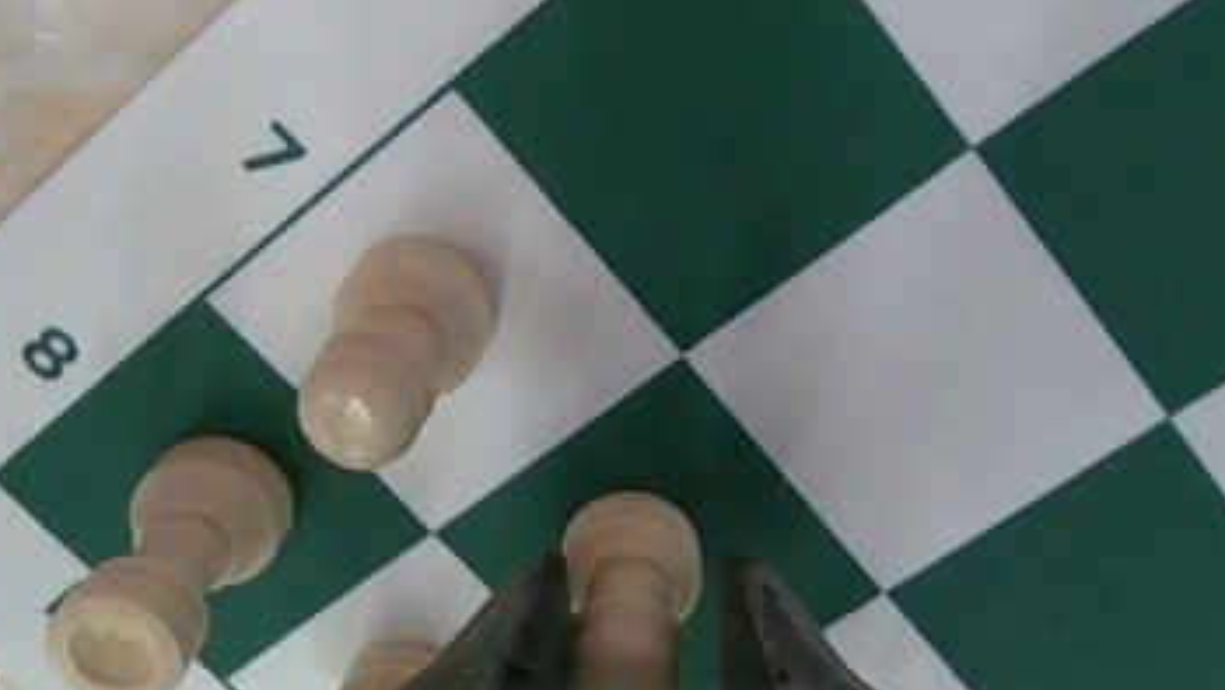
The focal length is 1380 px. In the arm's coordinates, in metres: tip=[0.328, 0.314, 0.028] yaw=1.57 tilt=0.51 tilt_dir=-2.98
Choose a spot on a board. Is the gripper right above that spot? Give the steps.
Board: pixel (1086, 82)
Spot straight below the gripper: (644, 586)
Error right in the image ~ 0.042 m
Error up in the image ~ 0.054 m
Image right, in the arm's axes = (cos(yaw), sin(yaw)) = (cos(1.57), sin(1.57)) = (0.001, 1.000)
Image up, in the arm's axes = (-sin(yaw), cos(yaw)) = (-1.000, 0.001)
Move = error right * image right + error up * image up = 0.042 * (0.001, 1.000) + 0.054 * (-1.000, 0.001) = (-0.054, 0.042) m
Goal = tip + move = (0.328, 0.314) + (-0.054, 0.042) = (0.274, 0.356) m
Distance to move = sqrt((-0.054)**2 + 0.042**2) = 0.068 m
Lined up (within 0.02 m)? 0.068 >= 0.02, so no
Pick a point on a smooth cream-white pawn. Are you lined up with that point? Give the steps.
Smooth cream-white pawn: pixel (215, 509)
Spot straight below the gripper: (644, 586)
Error right in the image ~ -0.047 m
Error up in the image ~ 0.007 m
Image right, in the arm's axes = (cos(yaw), sin(yaw)) = (cos(1.57), sin(1.57)) = (0.001, 1.000)
Image up, in the arm's axes = (-sin(yaw), cos(yaw)) = (-1.000, 0.001)
Move = error right * image right + error up * image up = -0.047 * (0.001, 1.000) + 0.007 * (-1.000, 0.001) = (-0.007, -0.047) m
Goal = tip + move = (0.328, 0.314) + (-0.007, -0.047) = (0.321, 0.267) m
Distance to move = sqrt((-0.007)**2 + (-0.047)**2) = 0.048 m
Lined up (within 0.02 m)? 0.048 >= 0.02, so no
